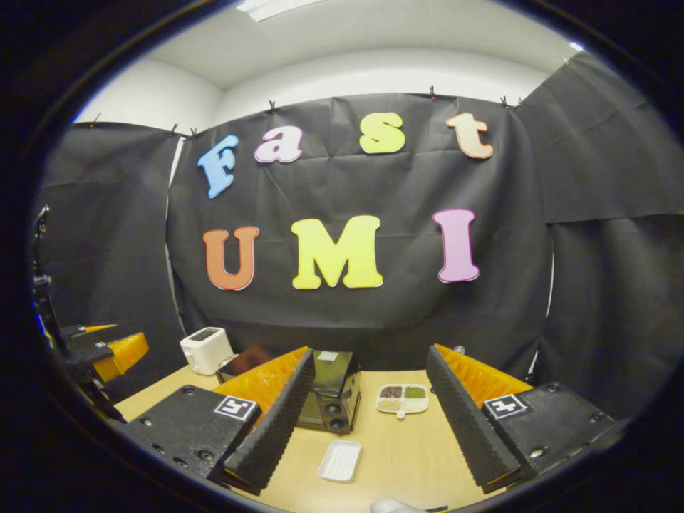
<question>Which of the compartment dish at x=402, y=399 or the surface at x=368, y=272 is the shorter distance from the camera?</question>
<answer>the compartment dish at x=402, y=399</answer>
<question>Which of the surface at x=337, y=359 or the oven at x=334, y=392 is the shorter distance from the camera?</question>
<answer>the oven at x=334, y=392</answer>
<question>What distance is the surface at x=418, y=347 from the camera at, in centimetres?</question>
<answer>approx. 81.1 cm</answer>
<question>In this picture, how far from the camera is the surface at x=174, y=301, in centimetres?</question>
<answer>approx. 99.1 cm</answer>
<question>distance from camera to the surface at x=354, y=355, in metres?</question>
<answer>approx. 0.611 m</answer>
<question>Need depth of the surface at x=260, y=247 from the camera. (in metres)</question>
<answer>approx. 0.930 m</answer>
